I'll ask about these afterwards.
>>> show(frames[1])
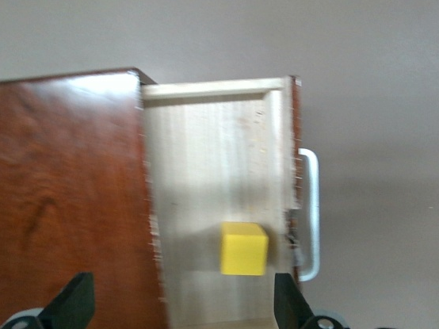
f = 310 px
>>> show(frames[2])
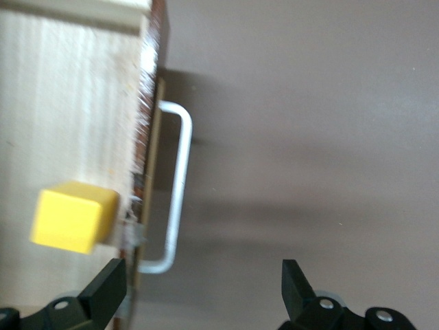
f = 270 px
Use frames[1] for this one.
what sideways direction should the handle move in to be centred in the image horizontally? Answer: left
